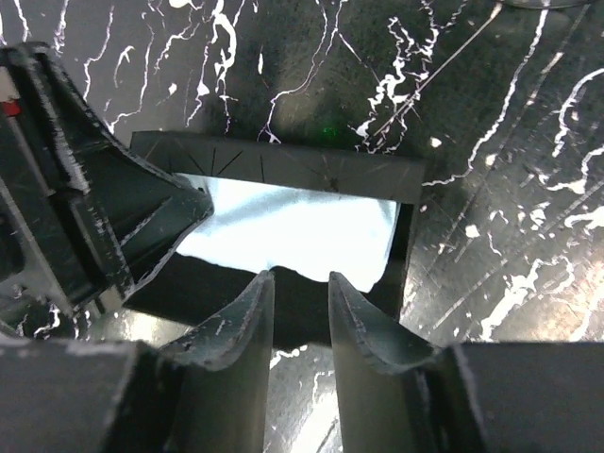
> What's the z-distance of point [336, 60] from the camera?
around 18.8 cm
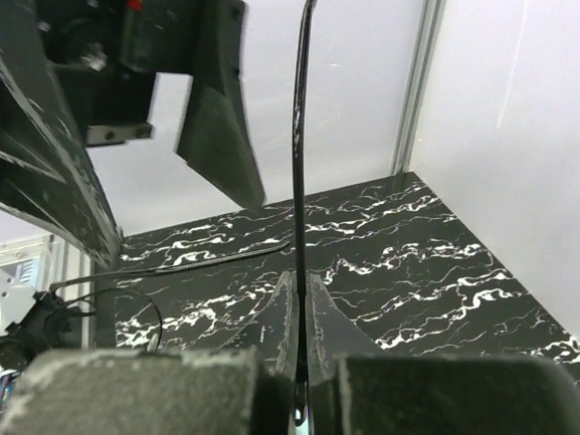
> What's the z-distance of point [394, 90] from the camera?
around 84.8 cm
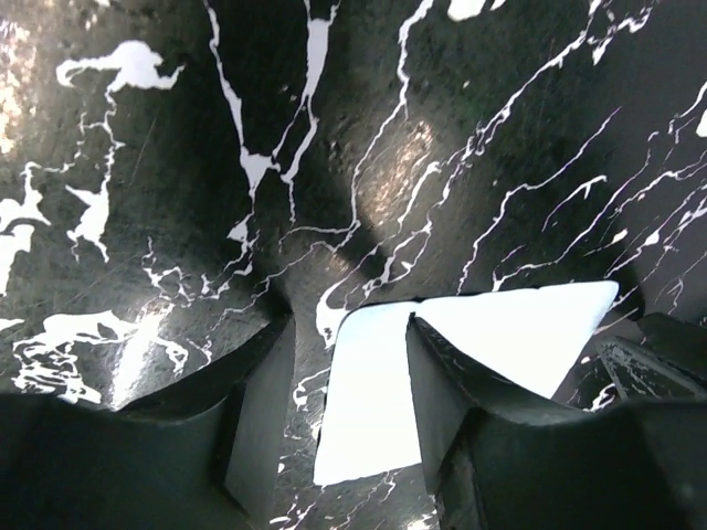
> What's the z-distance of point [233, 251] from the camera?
around 12.6 cm
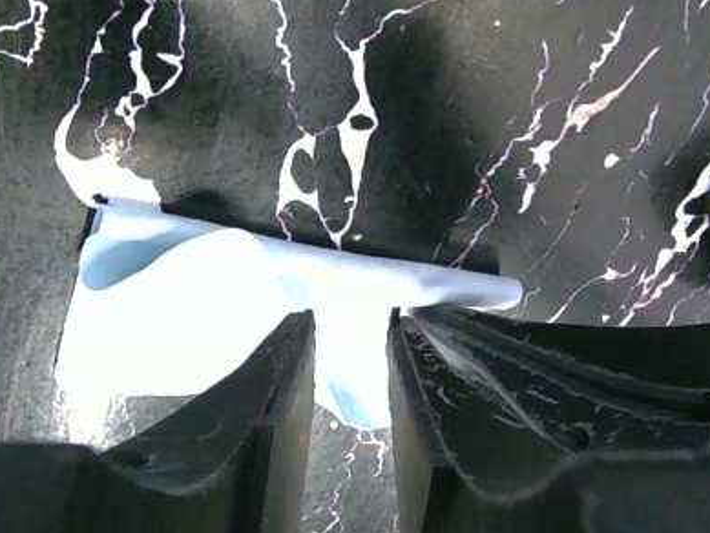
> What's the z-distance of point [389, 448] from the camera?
around 28.5 cm
